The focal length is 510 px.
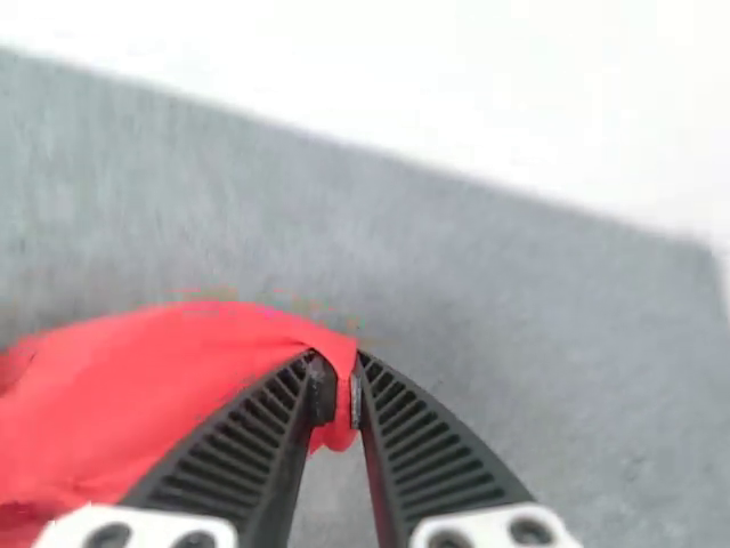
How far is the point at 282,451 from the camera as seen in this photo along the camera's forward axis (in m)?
0.095

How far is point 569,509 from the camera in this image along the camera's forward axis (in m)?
0.405

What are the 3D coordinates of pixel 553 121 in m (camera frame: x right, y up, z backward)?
(0.161, 0.139, -0.469)

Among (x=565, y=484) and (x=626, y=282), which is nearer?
(x=565, y=484)

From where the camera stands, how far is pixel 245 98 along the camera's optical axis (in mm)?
475

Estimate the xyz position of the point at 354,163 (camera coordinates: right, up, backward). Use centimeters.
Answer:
(-2.1, 10.6, -49.1)

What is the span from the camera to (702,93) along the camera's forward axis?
17.10 inches

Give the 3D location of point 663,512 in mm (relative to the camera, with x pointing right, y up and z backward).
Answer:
(239, -197, -428)

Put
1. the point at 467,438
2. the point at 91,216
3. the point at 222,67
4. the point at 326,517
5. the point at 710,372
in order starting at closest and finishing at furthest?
1. the point at 467,438
2. the point at 326,517
3. the point at 91,216
4. the point at 222,67
5. the point at 710,372

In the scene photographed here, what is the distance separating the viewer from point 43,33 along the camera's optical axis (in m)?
0.440

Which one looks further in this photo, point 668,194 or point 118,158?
point 668,194

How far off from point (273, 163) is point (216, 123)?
0.063 metres

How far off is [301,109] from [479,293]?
23.8cm

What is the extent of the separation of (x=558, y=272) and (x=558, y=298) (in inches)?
1.15

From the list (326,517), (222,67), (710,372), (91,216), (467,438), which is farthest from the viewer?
(710,372)

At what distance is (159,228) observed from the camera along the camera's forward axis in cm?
40.7

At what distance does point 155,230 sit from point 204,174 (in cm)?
6.7

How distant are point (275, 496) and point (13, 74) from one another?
1.608 feet

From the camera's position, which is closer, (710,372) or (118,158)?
(118,158)

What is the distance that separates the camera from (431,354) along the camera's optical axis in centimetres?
42.8

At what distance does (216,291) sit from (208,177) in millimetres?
106

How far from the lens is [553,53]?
41.6cm

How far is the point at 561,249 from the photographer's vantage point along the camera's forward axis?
1.711 feet
